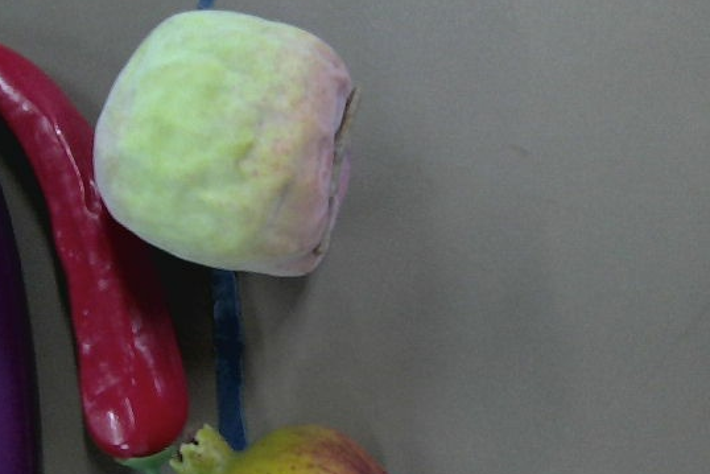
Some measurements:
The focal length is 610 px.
Q: check: width of the pale green fruit at x=222, y=164 < 0.03 meters?
A: no
Q: Could you estimate how far the pale green fruit at x=222, y=164 is from the camera? Round it.
A: about 0.14 meters
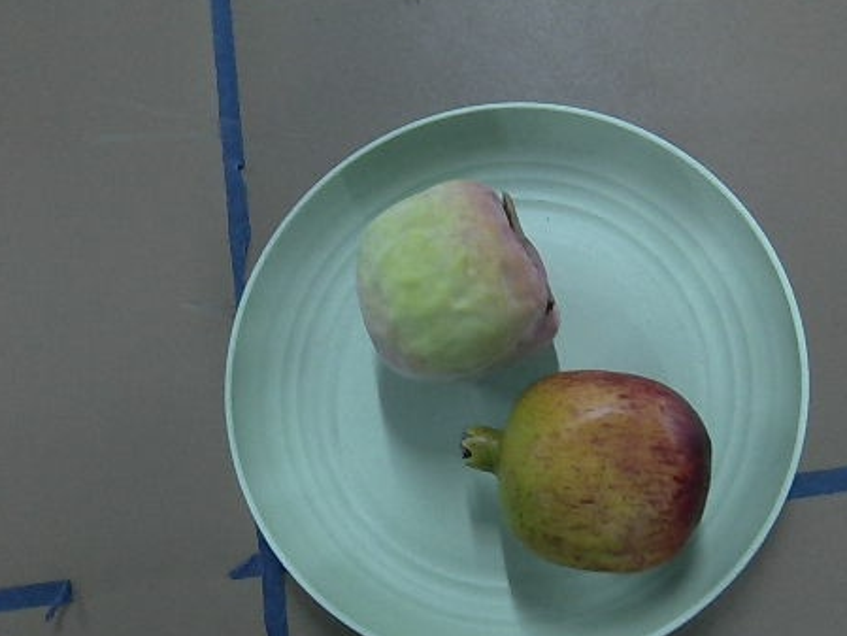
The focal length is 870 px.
Q: Could you estimate how far the pale green fruit at x=455, y=299 is from the camera? Round it.
A: about 0.29 meters
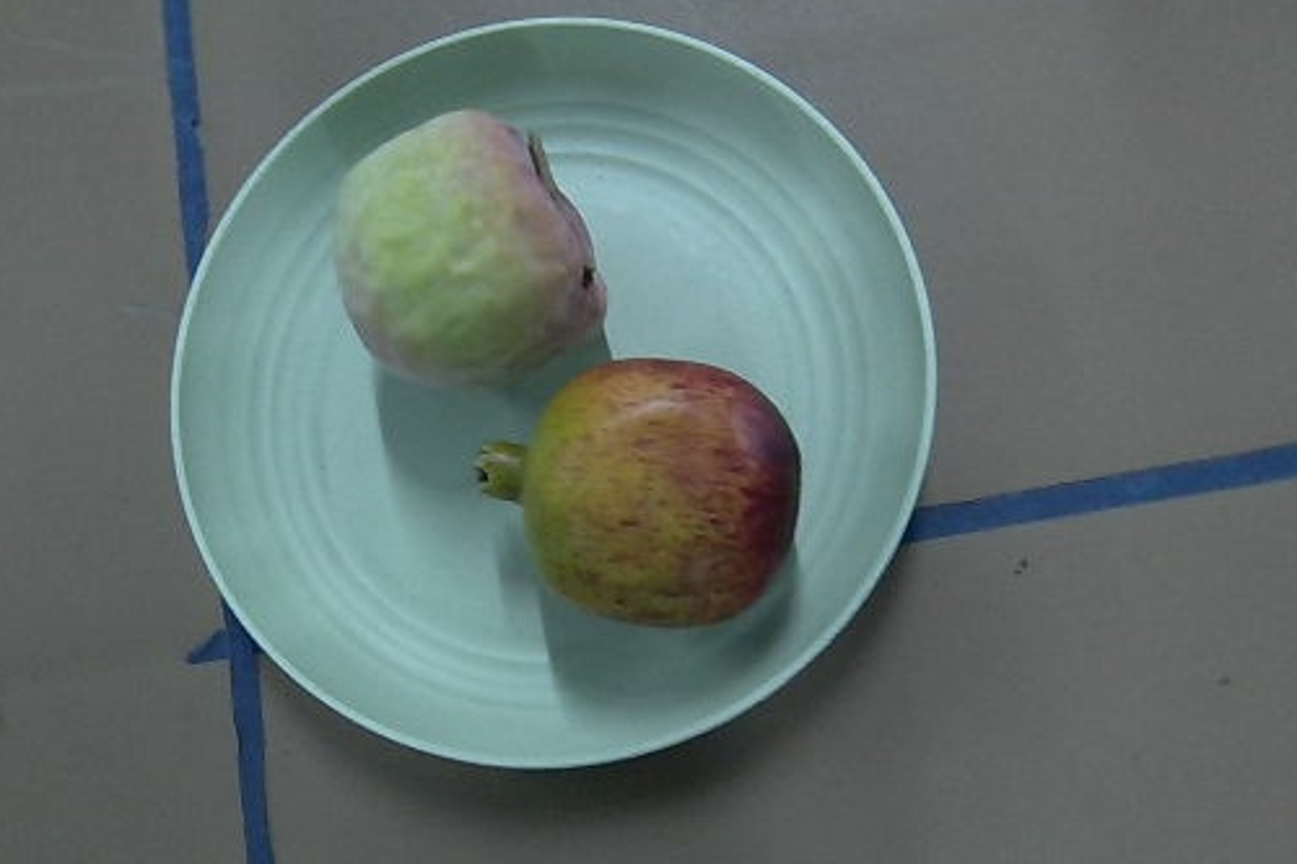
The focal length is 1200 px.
Q: Could you estimate how far the pale green fruit at x=465, y=255 is from the camera? Round it.
A: about 0.30 meters
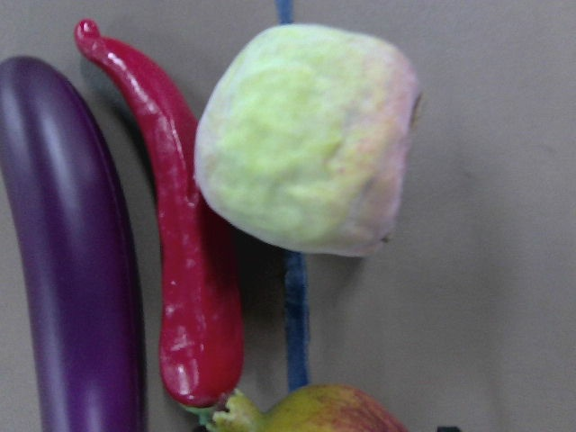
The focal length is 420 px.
Q: Could you estimate how far the pale green fruit at x=302, y=143 is from the camera? Round it.
A: about 0.11 meters
